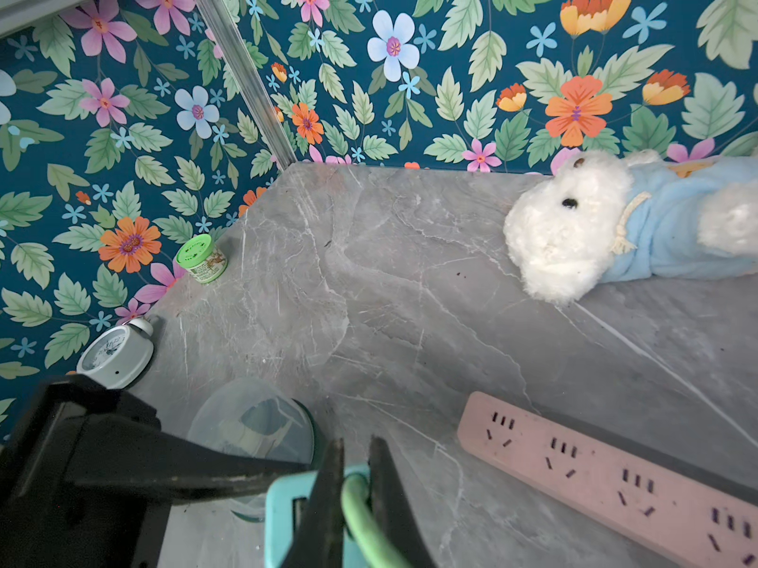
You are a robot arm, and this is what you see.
**Question:** Should the robot shift its gripper right or left to close the space between the gripper and the teal charger block @ 290,488?
**Answer:** left

**Question:** In this wrist camera shot, should the pink power strip @ 700,527 be moved to the right or to the left to line up with the gripper?
**Answer:** left

**Question:** Assess: does a 90 mm forward motion of the gripper leave the fingertips short of the pink power strip @ 700,527?
**Answer:** no

**Question:** is the pink power strip @ 700,527 closer to the camera than the teal charger block @ 290,488 or farther? one word please
**Answer:** farther

**Question:** Down or up in the image: which way moves the gripper away from the pink power strip @ 700,527?
**Answer:** up

